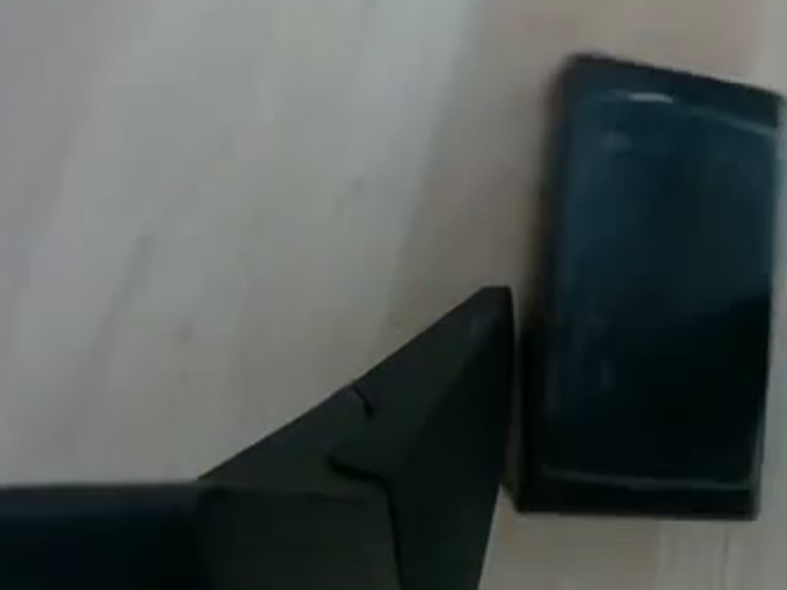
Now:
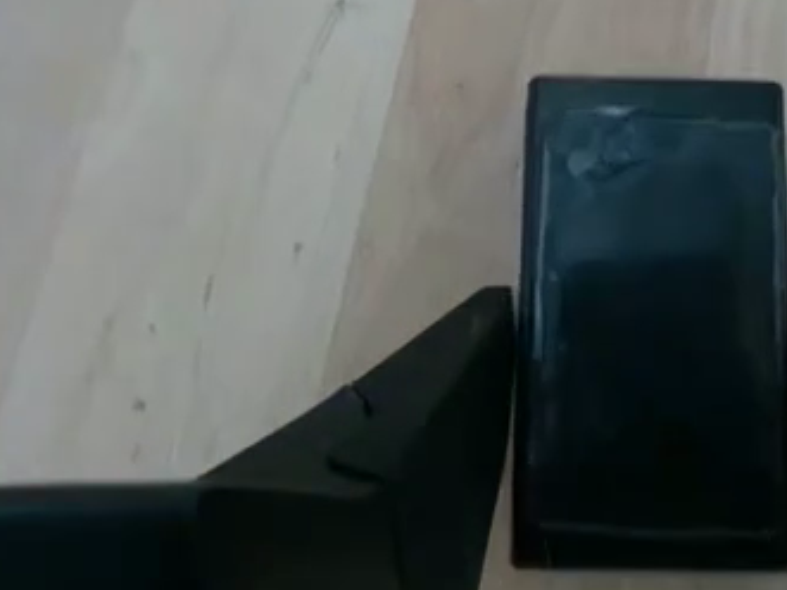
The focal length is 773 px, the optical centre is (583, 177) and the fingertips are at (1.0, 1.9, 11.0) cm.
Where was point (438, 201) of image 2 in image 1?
[507, 141]
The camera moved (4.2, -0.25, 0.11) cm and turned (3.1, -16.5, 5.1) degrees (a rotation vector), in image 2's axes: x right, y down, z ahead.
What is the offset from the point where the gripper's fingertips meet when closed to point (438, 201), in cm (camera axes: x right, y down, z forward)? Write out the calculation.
Same point in image 1: (507, 141)
Lens distortion: small
Corrected for the turn = (507, 141) rotated by (-3.1, 16.5, -5.1) degrees = (730, 180)
Parallax in x = 730 − 438 = 292 px
Pixels from centre = 730 − 583 = 147 px
Depth = (focal length × move right − pixels from centre × move ahead) / parallax = (773 × 4.2 − 147 × 0.11) / 292 = (3246.6 − 16.17) / 292 = 3230.43 / 292 = 11.1 cm
Right of the camera = (x − centre x) × depth / focal length = (438 − 583) × 11.1 / 773 = -2.1 cm
Down from the camera = (y − centre y) × depth / focal length = (201 − 177) × 11.1 / 773 = 0.3 cm
Offset = (right, down, depth) − fingertips = (-2.1, 0.3, 11.1) − (1.0, 1.9, 11.0) = (-3.1, -1.6, 0.1) cm
If I closed now, would that point be between the fingertips? maybe
